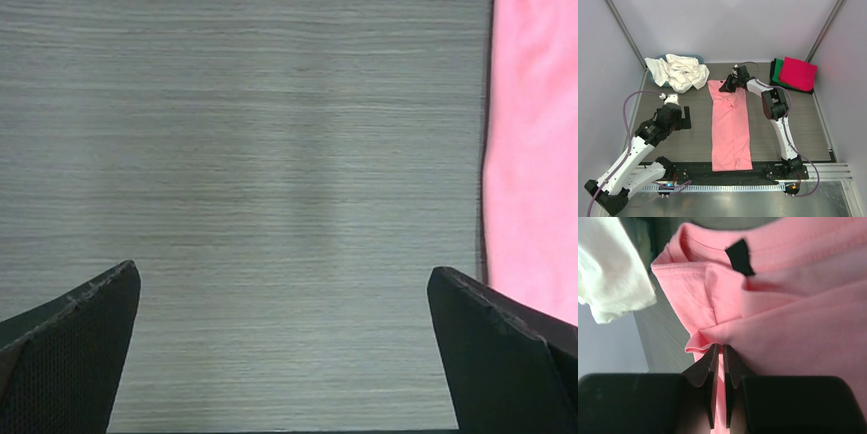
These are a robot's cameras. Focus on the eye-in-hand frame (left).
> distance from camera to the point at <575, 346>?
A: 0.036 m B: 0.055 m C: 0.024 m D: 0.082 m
D
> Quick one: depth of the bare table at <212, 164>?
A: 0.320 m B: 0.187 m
A
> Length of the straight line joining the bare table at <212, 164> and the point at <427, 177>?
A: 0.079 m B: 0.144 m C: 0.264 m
B
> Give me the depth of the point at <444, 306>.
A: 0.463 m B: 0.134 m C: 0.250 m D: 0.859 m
B
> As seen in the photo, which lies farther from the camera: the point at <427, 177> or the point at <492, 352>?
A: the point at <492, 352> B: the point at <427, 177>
B
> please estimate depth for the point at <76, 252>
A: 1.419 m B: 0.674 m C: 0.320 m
C
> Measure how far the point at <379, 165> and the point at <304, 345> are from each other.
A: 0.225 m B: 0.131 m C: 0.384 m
B
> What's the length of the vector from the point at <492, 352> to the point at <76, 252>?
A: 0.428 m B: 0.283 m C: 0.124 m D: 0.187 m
B
